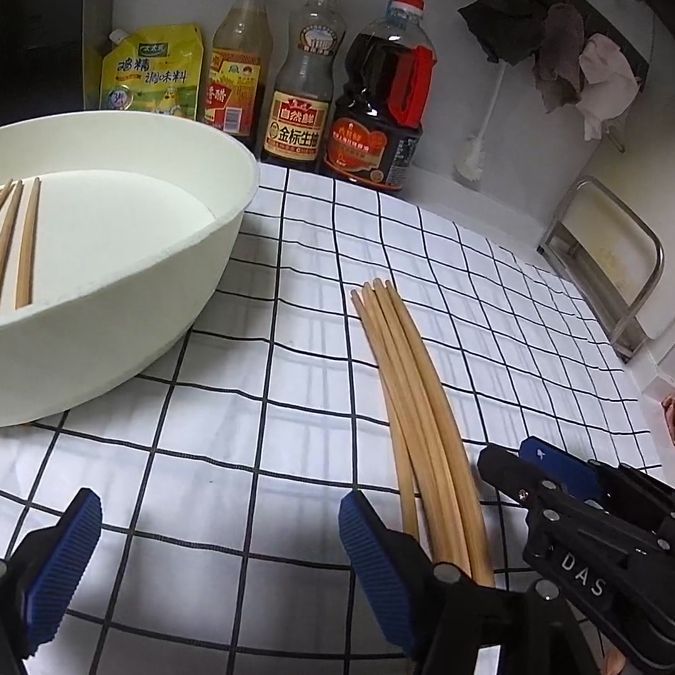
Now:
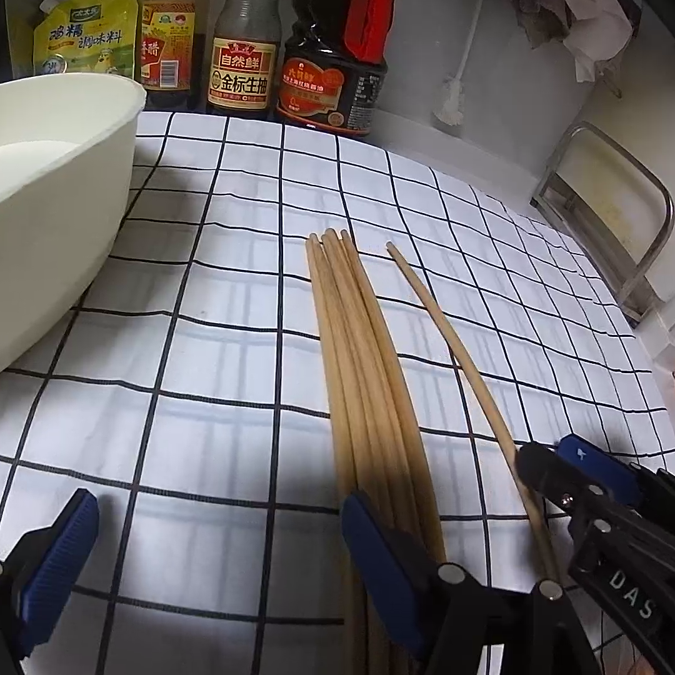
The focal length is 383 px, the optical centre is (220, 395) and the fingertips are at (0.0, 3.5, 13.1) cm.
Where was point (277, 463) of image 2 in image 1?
[356, 457]
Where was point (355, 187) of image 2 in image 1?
[393, 241]
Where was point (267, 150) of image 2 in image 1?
[321, 203]
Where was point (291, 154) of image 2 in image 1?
[341, 208]
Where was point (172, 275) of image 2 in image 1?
[262, 309]
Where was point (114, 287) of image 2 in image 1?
[217, 315]
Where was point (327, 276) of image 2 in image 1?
[379, 318]
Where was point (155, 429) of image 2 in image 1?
[267, 428]
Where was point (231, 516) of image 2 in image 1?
[326, 492]
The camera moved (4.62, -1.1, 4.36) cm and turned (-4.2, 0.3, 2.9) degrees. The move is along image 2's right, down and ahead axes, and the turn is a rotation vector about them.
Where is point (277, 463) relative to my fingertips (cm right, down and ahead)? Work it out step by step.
Match in image 1: (356, 457)
Lens distortion: too large to triangulate
Depth: about 13.6 cm
Right of the camera = (x - centre x) * depth / focal length = (277 - 220) * 13.6 / 383 = 2.0 cm
Down from the camera = (y - centre y) * depth / focal length = (463 - 395) * 13.6 / 383 = 2.4 cm
From the fingertips = (right, down, depth) - fingertips = (2.0, 2.4, 13.6) - (0.0, 3.5, 13.1) = (2.0, -1.1, 0.5) cm
Would the fingertips close on that exact spot? maybe
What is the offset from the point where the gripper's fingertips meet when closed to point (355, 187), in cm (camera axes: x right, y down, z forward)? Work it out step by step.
Match in image 1: (393, 241)
Lens distortion: too large to triangulate
Depth: about 25.6 cm
Right of the camera: about 10.6 cm
Down from the camera: about -16.3 cm
From the fingertips = (right, down, depth) - fingertips = (10.6, -16.3, 25.6) - (0.0, 3.5, 13.1) = (10.6, -19.8, 12.5) cm
Would the fingertips close on that exact spot? no
